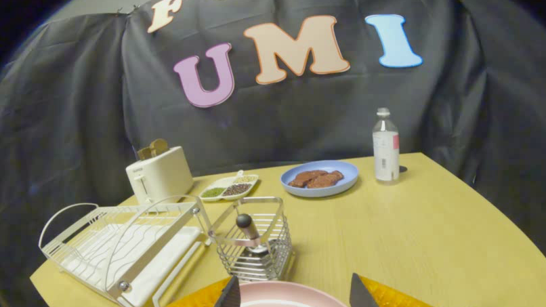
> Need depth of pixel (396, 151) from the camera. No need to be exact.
Pixel (396, 151) lies at roughly 17in from the camera.
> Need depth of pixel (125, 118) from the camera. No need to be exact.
The range from the camera to pixel (125, 118) is 39in.
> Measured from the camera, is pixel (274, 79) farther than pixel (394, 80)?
Yes
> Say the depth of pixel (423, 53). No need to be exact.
In camera coordinates, pixel (423, 53) has a depth of 23in.
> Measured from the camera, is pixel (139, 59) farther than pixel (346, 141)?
Yes
